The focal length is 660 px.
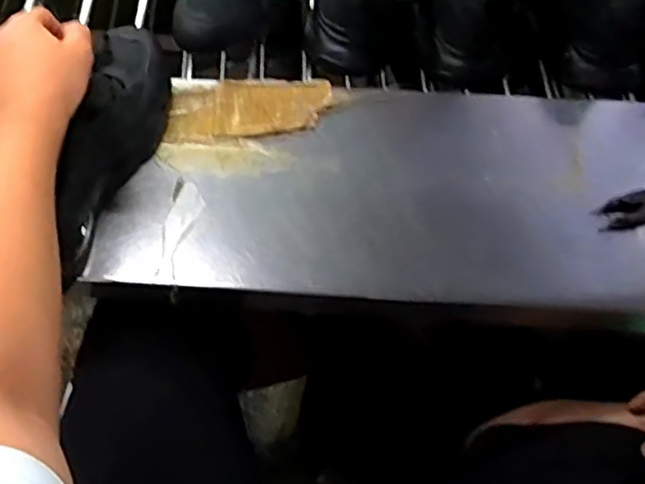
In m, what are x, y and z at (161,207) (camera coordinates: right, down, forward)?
(-0.160, -0.034, 0.632)

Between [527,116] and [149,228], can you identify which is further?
[527,116]

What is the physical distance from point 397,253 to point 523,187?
0.155 meters

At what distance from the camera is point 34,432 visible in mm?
310

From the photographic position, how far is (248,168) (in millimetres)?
661

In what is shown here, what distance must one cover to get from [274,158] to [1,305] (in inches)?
15.24

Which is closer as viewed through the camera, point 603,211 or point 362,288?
point 362,288

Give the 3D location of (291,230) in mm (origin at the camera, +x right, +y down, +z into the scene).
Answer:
(-35, -12, 648)

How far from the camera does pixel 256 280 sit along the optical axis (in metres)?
0.618

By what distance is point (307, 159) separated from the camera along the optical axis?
68.2cm

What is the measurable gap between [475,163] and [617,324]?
0.652 ft

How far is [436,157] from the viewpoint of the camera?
0.702 m

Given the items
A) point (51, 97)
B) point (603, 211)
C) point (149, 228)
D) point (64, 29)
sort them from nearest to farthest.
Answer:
point (51, 97), point (64, 29), point (149, 228), point (603, 211)

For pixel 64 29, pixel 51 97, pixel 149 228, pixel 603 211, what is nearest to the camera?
pixel 51 97

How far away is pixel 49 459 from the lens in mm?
312

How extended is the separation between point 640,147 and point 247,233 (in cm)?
43.8

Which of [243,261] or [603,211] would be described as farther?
[603,211]

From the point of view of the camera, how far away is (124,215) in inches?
24.54

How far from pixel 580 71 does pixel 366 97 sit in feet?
0.873

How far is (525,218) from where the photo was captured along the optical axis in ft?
2.305

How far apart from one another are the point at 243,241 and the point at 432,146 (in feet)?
0.728

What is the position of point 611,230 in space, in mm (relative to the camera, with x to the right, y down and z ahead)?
(269, -16, 705)

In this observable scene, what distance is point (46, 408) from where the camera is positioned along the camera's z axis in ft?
1.078
